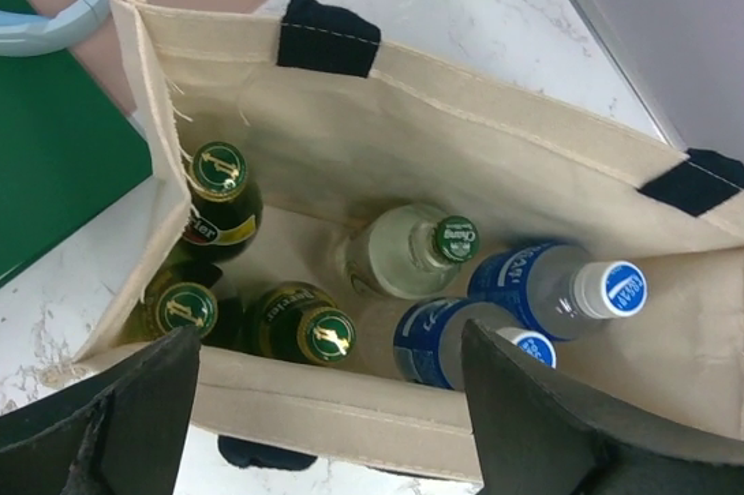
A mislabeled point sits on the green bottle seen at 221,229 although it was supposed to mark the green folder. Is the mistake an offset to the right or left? right
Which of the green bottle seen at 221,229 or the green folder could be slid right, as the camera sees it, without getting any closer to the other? the green bottle
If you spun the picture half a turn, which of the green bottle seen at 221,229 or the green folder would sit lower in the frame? the green folder
